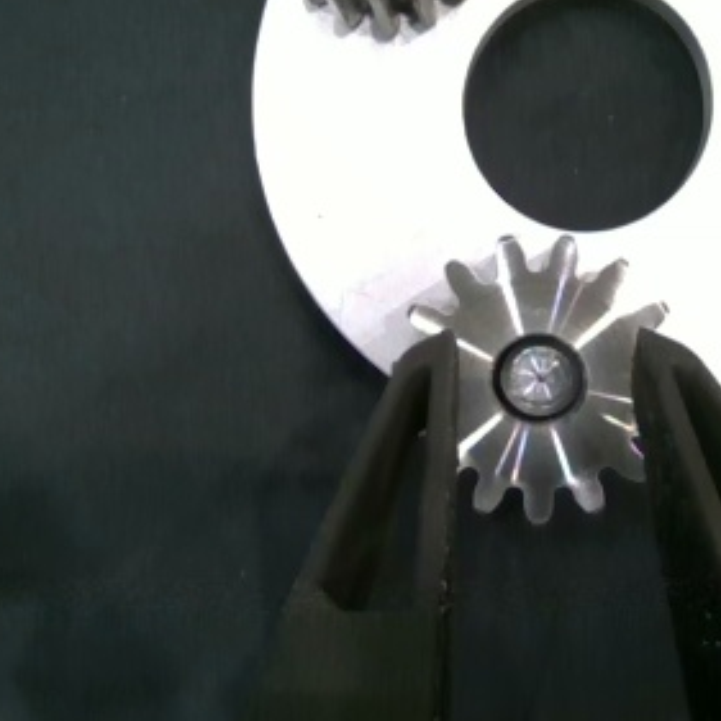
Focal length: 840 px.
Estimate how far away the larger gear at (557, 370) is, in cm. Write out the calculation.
True span ≈ 4.6 cm
Opposite edges: (513, 242), (603, 501)
Span in the image = √((603 - 513)² + (501 - 242)²) = 274 px
Depth = focal length × true span / span in the image = 840 × 4.6 / 274 = 14.1 cm
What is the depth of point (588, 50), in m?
0.170
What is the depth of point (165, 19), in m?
0.173
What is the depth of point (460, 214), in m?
0.170
